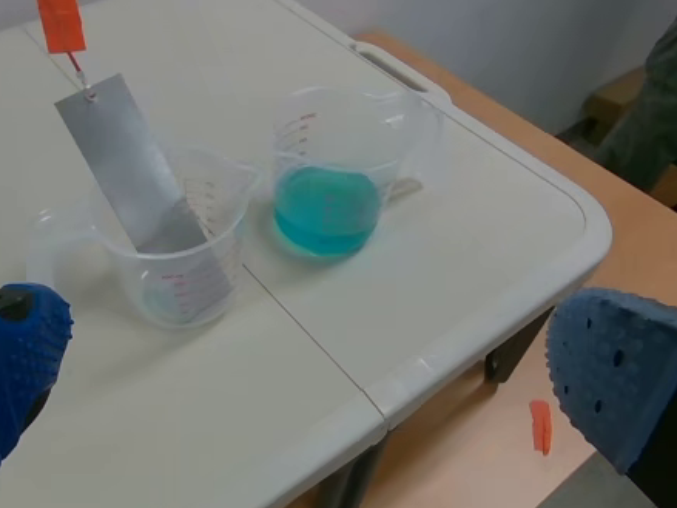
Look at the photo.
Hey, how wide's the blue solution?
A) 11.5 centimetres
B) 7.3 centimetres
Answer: B) 7.3 centimetres
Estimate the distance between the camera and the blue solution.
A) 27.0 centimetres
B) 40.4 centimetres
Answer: B) 40.4 centimetres
